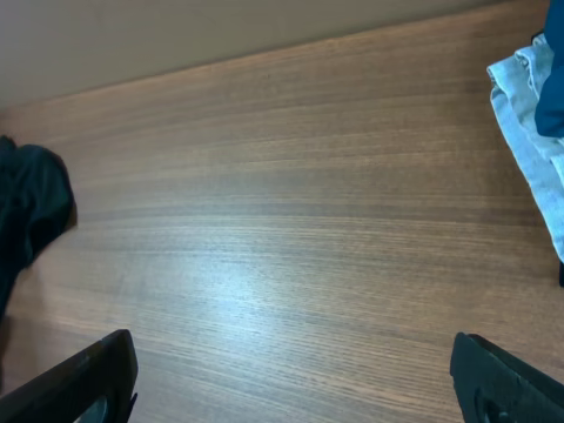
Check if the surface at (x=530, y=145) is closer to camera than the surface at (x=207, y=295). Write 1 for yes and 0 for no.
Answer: 1
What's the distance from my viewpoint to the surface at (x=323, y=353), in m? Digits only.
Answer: 0.318
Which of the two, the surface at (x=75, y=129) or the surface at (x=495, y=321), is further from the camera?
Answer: surface at (x=75, y=129)
